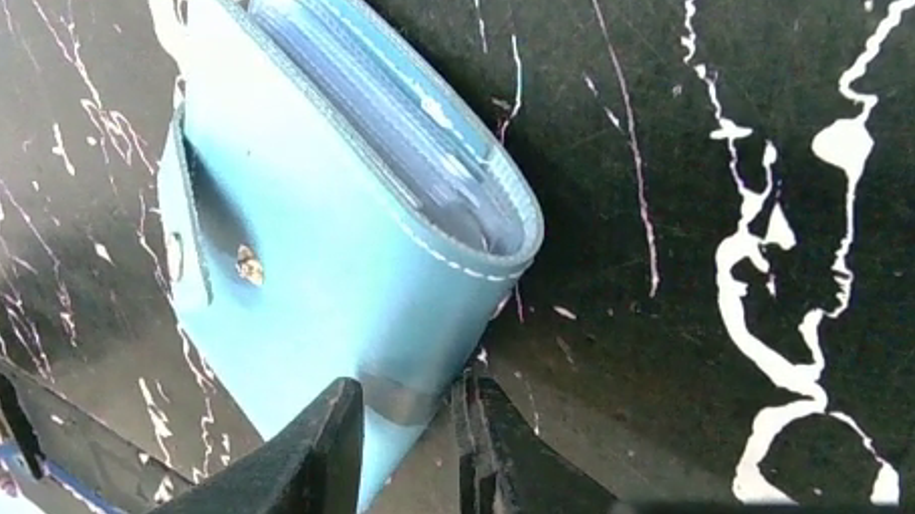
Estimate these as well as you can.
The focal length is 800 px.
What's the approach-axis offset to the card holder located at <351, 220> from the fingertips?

About 1.2 cm.

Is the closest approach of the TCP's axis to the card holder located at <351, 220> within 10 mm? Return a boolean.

False

